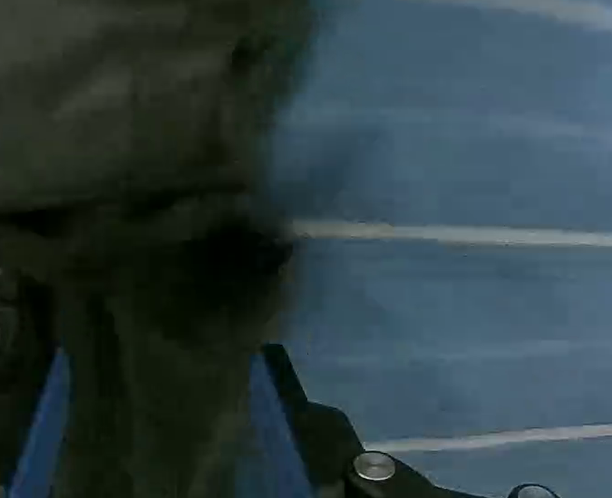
[INFO] more distant of the point at (427, 49) / the point at (421, 365): the point at (421, 365)
[INFO] the point at (346, 327) depth: 20 centimeters
[INFO] real distance the point at (395, 195) to the point at (302, 170): 3 centimeters
[INFO] camera range to the point at (395, 195): 19 centimeters
